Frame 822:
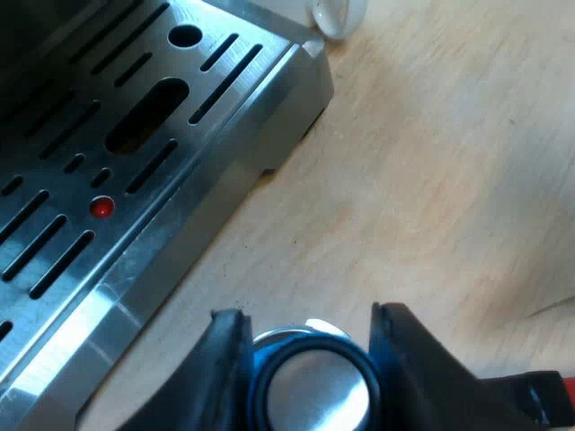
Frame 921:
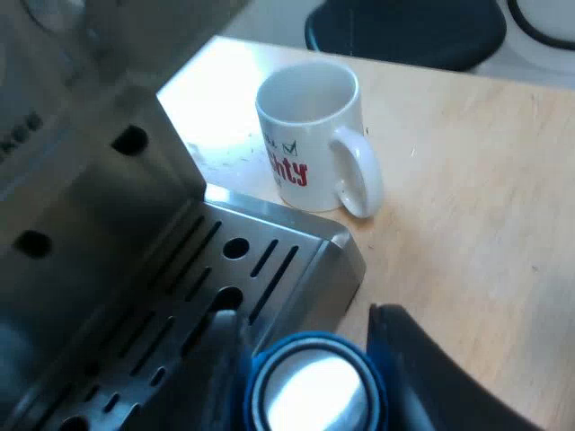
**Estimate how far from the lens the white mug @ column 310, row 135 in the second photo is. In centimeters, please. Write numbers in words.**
thirty-nine centimetres

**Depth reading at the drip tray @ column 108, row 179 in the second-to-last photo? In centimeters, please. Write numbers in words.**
twenty-six centimetres

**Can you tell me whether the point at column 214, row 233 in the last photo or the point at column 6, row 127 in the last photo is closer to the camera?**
the point at column 6, row 127 in the last photo

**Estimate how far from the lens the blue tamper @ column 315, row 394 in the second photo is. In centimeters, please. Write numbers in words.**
nine centimetres

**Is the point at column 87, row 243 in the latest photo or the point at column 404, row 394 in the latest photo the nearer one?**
the point at column 404, row 394 in the latest photo

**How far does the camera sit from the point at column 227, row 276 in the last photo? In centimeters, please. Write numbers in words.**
thirty-six centimetres

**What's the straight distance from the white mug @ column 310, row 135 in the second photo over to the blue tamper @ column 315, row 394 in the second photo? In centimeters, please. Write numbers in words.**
thirty-one centimetres

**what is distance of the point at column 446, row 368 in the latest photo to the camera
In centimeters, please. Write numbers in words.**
nine centimetres

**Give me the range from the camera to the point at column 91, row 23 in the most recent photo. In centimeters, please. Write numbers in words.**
sixteen centimetres

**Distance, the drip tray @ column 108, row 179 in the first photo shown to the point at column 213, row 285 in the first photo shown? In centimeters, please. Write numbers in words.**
eight centimetres

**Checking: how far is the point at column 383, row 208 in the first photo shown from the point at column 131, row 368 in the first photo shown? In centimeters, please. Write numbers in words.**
sixteen centimetres

